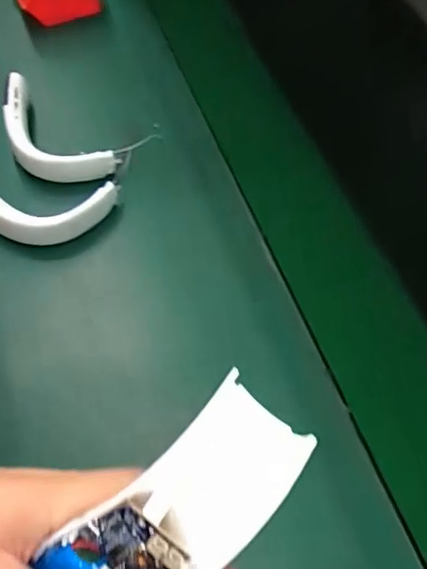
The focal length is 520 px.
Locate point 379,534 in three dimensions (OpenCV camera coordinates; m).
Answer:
(0.235, 0.371, 0.788)

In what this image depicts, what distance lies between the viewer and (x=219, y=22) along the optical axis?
0.919 meters

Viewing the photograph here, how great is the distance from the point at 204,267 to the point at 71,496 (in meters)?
0.561

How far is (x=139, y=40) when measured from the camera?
3.088ft

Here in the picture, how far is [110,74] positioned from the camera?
39.42 inches

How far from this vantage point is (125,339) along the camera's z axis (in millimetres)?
779

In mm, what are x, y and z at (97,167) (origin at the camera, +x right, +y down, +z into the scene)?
(-163, -156, 702)

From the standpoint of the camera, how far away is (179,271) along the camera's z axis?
756 millimetres

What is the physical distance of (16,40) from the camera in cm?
131.7

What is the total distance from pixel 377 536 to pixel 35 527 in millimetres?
719

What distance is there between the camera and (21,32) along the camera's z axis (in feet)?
4.205

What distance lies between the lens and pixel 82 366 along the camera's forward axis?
0.775 m

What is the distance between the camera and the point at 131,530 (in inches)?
7.48

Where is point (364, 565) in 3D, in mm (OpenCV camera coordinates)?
(214, 416, 781)
